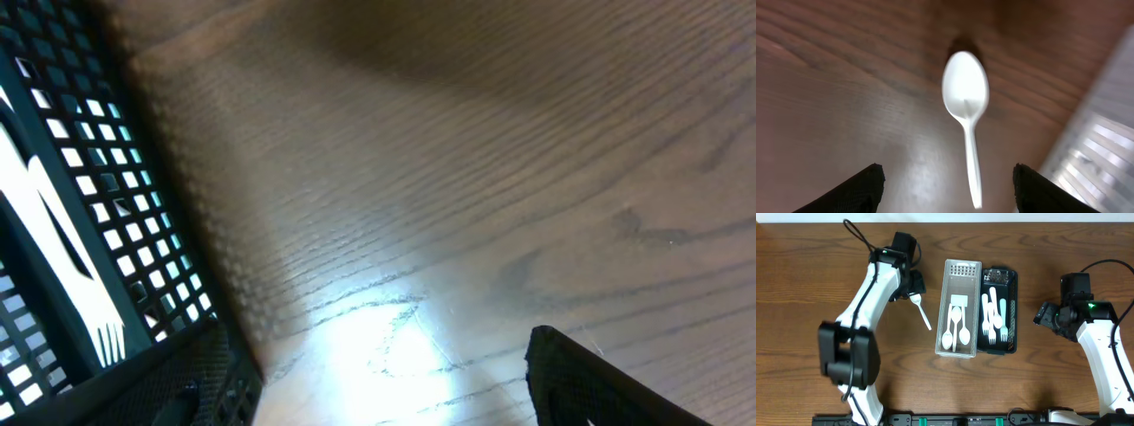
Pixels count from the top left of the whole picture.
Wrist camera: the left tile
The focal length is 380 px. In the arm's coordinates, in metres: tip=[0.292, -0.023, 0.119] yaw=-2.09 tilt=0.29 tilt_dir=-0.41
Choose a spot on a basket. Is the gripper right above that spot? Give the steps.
Basket: pixel (71, 177)
Going straight down, the gripper lands at: (382, 239)
Gap right in the picture: about -0.113 m
Gap up in the picture: about 0.039 m
Picture right, in the arm's axes = (cos(yaw), sin(yaw)) = (cos(-2.09), sin(-2.09)) = (-0.496, -0.868)
Picture up, in the arm's axes = (-sin(yaw), cos(yaw)) = (0.868, -0.496)
Move = gap right * picture right + gap up * picture up = -0.113 * (-0.496, -0.868) + 0.039 * (0.868, -0.496) = (0.090, 0.079) m
Goal = tip + move = (0.292, -0.023) + (0.090, 0.079) = (0.382, 0.056) m
Length of the move = sqrt(0.090^2 + 0.079^2) = 0.120 m
Lined up (within 0.02 m)? 0.120 >= 0.02, so no
